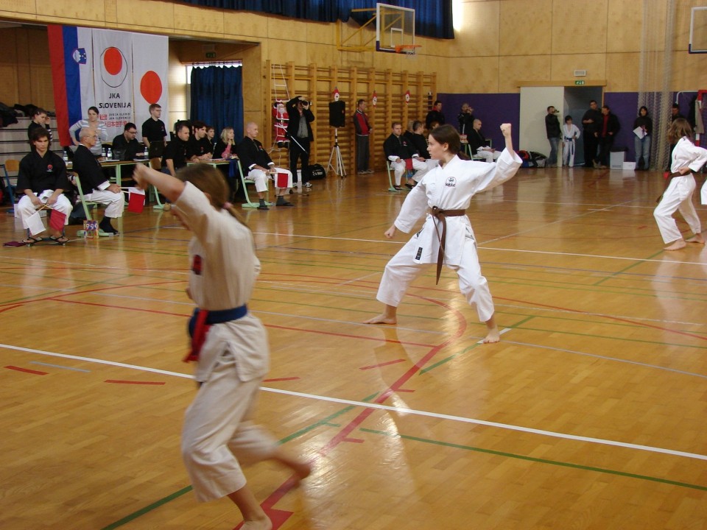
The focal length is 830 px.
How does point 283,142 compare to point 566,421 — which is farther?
point 283,142

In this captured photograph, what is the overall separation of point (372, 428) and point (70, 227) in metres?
9.04

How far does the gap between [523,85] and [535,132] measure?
1444 mm

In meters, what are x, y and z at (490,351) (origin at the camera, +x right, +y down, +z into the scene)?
(0.98, 0.62, 5.90)

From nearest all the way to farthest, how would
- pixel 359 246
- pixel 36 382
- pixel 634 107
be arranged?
pixel 36 382, pixel 359 246, pixel 634 107

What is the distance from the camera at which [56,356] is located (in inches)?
229

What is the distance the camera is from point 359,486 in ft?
12.2

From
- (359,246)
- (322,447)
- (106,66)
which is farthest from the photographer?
(106,66)

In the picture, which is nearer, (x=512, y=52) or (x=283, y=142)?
(x=283, y=142)

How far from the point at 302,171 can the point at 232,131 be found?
9.65 feet

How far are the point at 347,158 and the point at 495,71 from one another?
20.6 feet

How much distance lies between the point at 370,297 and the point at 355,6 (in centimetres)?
1544

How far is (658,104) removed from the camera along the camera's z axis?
2262cm

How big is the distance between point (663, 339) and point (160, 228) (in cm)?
800

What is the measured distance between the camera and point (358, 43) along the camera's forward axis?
71.6ft

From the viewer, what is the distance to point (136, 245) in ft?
34.9

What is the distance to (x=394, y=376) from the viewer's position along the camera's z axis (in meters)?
5.34

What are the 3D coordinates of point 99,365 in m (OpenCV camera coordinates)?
(-1.72, 0.68, 5.61)

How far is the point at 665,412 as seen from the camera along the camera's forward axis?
465 centimetres

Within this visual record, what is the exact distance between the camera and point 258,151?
14.8 metres

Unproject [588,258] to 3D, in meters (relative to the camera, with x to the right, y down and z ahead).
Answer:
(2.72, -0.08, 9.60)

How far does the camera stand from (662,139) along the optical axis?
877 inches

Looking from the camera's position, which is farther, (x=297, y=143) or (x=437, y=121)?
(x=437, y=121)
